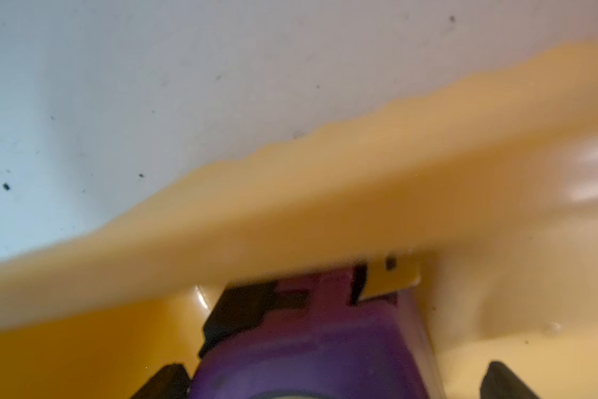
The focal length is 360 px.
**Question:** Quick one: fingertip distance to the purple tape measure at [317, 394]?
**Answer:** 0.8 in

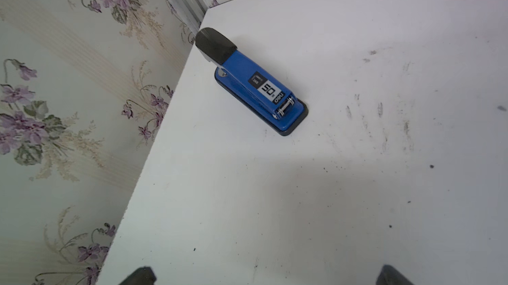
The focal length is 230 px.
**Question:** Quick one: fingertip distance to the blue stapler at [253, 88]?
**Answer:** 6.1 in

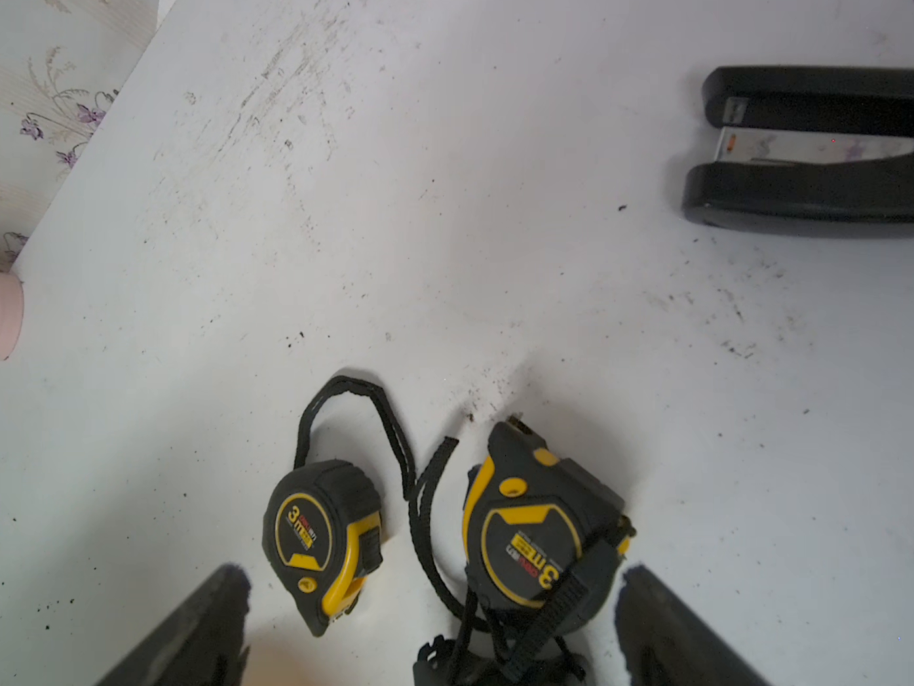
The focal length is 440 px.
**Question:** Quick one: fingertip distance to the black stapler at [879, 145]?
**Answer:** 7.3 in

